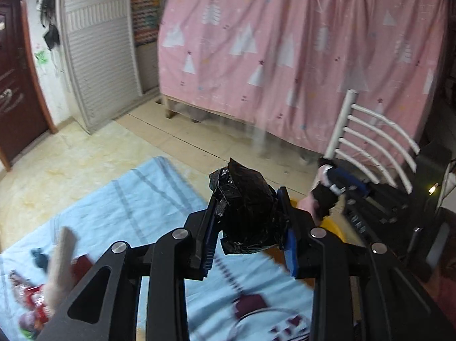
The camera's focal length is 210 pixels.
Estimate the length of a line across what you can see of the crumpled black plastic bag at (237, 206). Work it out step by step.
True size ≈ 3.4 cm
Edge pixels: (213, 212), (277, 197)
Apparent size = √((277 - 213)² + (212 - 197)²) = 66 px
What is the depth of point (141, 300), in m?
0.172
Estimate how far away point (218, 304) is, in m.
0.185
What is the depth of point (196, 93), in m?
1.526
